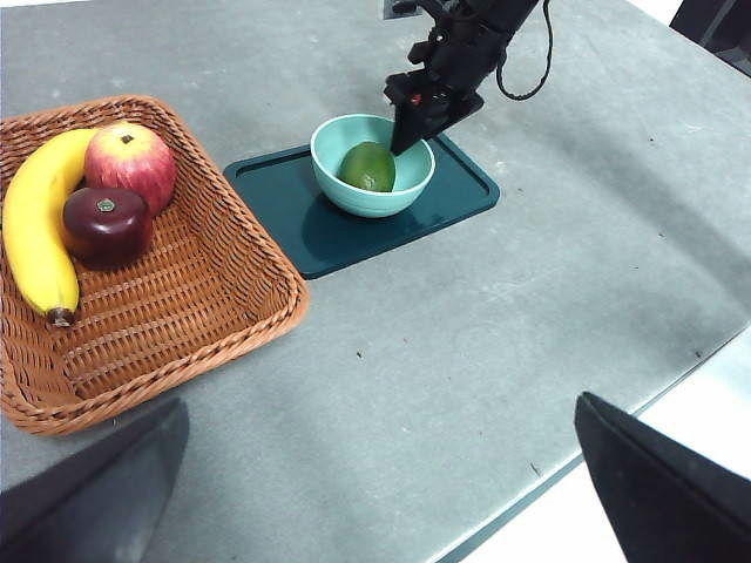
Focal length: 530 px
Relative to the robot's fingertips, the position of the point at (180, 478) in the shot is lower.
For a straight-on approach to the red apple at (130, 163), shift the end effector 198 mm left and 11 mm up.
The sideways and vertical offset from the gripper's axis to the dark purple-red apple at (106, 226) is 200 mm left and 26 mm down.
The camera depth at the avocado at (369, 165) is 501 mm.
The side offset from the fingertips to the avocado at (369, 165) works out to 15 mm left.
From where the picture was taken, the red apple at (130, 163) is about 417 mm away.
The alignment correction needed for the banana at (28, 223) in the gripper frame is 260 mm left and 25 mm down.
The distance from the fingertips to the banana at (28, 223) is 379 mm.
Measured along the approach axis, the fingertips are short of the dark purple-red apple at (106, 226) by 269 mm.
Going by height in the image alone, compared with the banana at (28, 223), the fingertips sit lower.
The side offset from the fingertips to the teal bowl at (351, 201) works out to 31 mm left.
